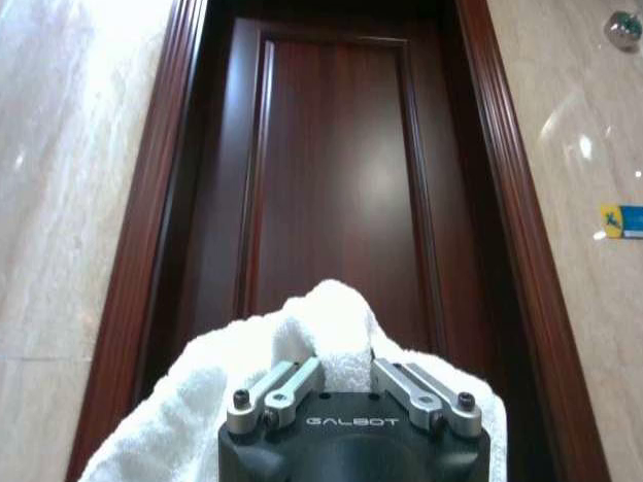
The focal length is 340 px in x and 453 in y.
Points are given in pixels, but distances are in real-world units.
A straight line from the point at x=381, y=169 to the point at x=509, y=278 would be 0.334m long.
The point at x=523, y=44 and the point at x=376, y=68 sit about 0.378m from each other.
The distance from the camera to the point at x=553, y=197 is 0.712m.
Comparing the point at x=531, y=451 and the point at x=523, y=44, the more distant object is the point at x=523, y=44.
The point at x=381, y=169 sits 0.818m from the camera.
